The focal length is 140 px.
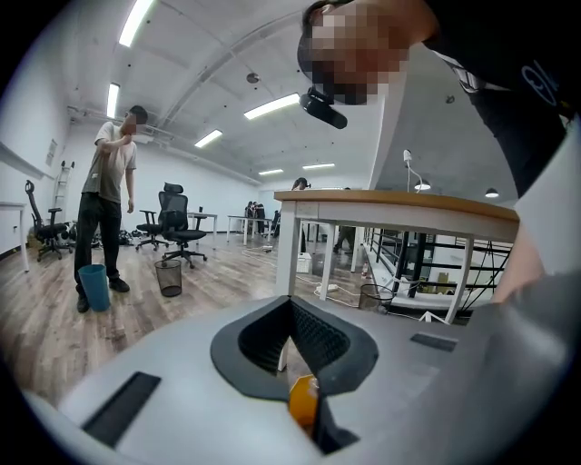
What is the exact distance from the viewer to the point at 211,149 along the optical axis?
14.360ft

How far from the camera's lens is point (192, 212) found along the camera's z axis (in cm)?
220.8

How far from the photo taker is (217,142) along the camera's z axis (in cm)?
435.7

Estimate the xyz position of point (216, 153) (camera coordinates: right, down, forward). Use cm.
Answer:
(-281.3, -302.4, 460.4)

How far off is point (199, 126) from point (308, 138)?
3.655m

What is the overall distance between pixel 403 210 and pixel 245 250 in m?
2.892

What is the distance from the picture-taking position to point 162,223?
1560mm

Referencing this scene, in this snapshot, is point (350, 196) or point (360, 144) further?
point (360, 144)

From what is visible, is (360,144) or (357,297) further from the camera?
(360,144)

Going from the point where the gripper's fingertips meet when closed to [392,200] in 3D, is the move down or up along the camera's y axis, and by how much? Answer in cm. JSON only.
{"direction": "up", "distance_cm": 11.9}

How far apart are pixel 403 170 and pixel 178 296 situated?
7.221 m

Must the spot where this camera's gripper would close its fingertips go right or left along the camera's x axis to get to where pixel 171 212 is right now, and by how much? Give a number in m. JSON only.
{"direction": "left", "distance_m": 1.434}

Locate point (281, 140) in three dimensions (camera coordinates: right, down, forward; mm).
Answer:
(-226, -3216, 4390)

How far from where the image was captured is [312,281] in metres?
1.512

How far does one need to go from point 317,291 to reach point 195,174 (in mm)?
5475

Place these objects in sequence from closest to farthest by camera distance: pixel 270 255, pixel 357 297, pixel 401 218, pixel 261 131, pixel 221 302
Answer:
pixel 401 218, pixel 221 302, pixel 357 297, pixel 270 255, pixel 261 131

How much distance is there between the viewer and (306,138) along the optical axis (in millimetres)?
4181

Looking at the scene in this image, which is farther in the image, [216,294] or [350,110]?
[350,110]

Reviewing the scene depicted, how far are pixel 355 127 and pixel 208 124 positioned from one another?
14.746 feet

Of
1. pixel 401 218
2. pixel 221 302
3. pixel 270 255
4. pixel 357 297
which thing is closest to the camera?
pixel 401 218

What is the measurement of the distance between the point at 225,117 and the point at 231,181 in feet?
9.643

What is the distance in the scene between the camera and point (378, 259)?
2140 millimetres

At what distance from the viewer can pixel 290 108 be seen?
2847 millimetres

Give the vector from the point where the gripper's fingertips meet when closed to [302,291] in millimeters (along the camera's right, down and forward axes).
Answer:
(132, 545, 1133)

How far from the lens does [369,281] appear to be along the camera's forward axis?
5.017ft

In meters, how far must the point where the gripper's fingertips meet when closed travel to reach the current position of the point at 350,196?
0.273

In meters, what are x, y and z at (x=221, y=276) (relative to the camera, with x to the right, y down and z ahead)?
(-0.764, 0.533, 1.423)
